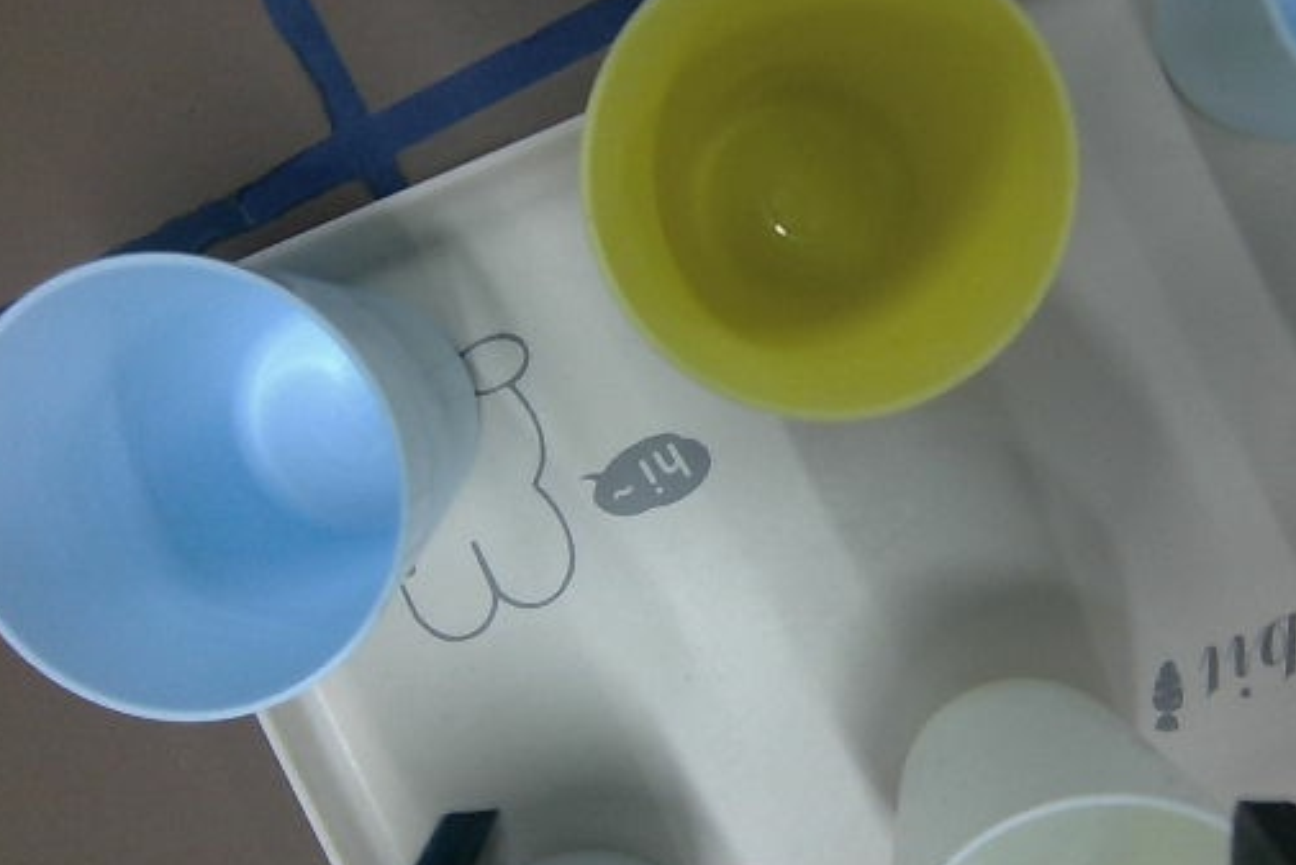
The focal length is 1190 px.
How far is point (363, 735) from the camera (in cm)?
25.9
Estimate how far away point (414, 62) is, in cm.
24.1
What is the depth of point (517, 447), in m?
0.250
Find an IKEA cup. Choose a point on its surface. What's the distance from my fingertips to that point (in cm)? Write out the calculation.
Where the fingertips would meet: at (861, 831), depth ≈ 16.0 cm
IKEA cup: at (201, 453), depth ≈ 23.5 cm
Forward = object depth − fingertip depth = 23.5 − 16.0 = 7.5 cm
Right of the fingertips ≈ -12.5 cm
Down from the fingertips ≈ -4.8 cm
Total distance = √(forward² + right² + down²) = √(7.5² + (-12.5)² + (-4.8)²) = 15.3 cm
